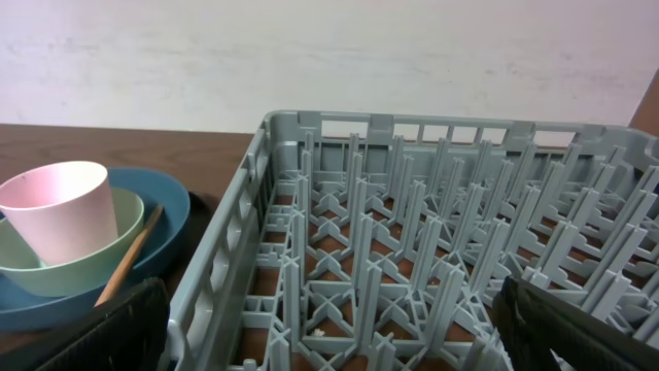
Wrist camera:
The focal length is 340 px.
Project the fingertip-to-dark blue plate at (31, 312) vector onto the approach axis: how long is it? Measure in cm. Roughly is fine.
Close to 9 cm.
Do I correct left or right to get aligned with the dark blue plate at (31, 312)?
Hmm, left.
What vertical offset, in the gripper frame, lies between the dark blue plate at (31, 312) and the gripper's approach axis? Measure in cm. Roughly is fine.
10 cm down in the tool frame.
